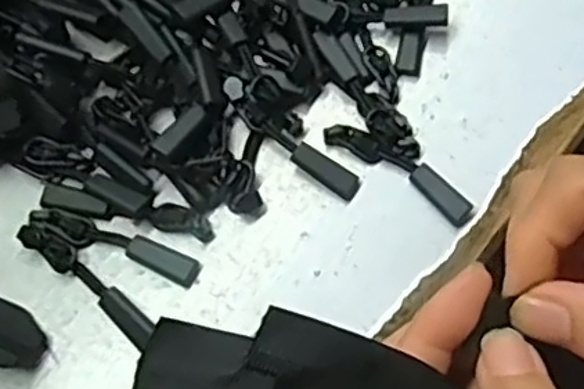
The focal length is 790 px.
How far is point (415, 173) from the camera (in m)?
0.271
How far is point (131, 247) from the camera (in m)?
0.263
